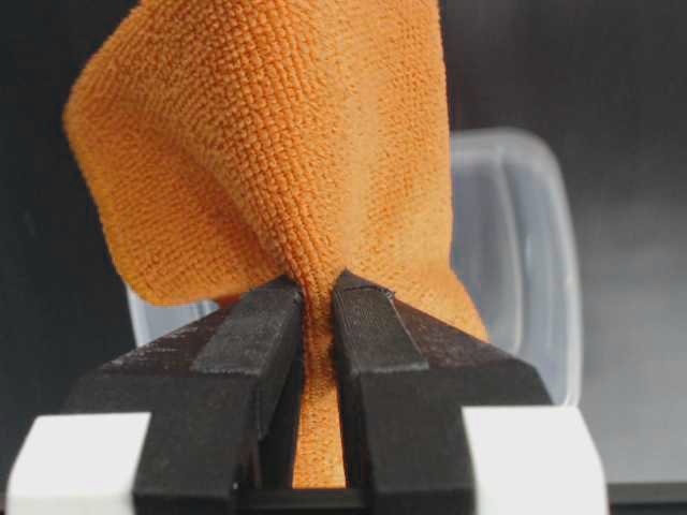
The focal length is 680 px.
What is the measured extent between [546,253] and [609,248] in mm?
34

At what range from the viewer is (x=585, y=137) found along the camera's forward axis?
0.358 metres

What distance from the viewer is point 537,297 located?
375mm

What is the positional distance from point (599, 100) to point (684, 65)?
45 mm

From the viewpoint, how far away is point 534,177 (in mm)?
363

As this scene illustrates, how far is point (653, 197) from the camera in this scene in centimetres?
36.2

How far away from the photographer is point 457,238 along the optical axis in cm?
37.2

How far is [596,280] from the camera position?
37.3 centimetres

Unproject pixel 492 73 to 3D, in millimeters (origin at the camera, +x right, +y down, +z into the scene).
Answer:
(84, -94, 355)

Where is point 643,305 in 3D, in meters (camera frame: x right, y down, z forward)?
(0.172, 0.029, 0.375)

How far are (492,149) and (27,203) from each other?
0.859 feet

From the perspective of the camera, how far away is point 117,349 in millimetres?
398

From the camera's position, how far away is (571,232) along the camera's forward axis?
36.8 centimetres

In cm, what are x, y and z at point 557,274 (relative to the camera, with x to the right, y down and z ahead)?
(12.3, 1.1, 37.0)

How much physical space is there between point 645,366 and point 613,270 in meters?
0.060

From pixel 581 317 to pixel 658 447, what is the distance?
0.094 m

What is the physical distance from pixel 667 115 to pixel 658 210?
50 mm

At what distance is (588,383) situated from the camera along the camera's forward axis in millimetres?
386
